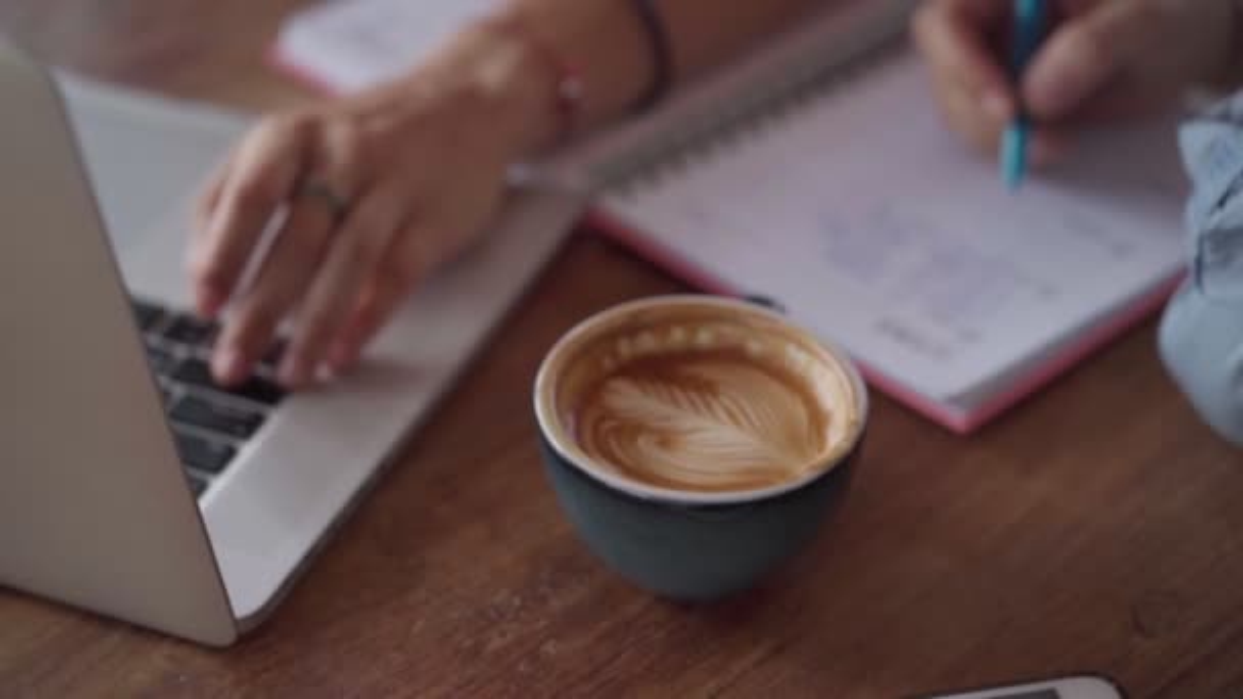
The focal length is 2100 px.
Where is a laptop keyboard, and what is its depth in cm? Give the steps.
Position in the image: (201, 397)
Edge pixels: (148, 301), (236, 456)
Size in the image = √((236 − 148)² + (456 − 301)²) = 178 px
Actual size ≈ 5.9 cm
Distance = focal length × actual size / size in the image = 2100 × 5.9 / 178 = 69.6 cm
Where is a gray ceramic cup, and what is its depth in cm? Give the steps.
Position in the image: (685, 518)
Edge pixels: (550, 354), (792, 554)
Size in the image = √((792 − 550)² + (554 − 354)²) = 314 px
Actual size ≈ 8.7 cm
Distance = focal length × actual size / size in the image = 2100 × 8.7 / 314 = 58.2 cm
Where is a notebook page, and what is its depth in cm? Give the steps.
Position in the image: (921, 229)
Edge pixels: (610, 201), (1178, 254)
Size in the image = √((1178 − 610)² + (254 − 201)²) = 570 px
Actual size ≈ 20.4 cm
Distance = focal length × actual size / size in the image = 2100 × 20.4 / 570 = 75.2 cm
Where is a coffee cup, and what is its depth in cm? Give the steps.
Position in the image: (698, 440)
Edge pixels: (538, 420), (857, 456)
Size in the image = √((857 − 538)² + (456 − 420)²) = 321 px
Actual size ≈ 9.2 cm
Distance = focal length × actual size / size in the image = 2100 × 9.2 / 321 = 60.2 cm
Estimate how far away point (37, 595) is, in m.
0.626
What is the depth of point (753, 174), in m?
0.785
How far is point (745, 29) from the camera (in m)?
0.852
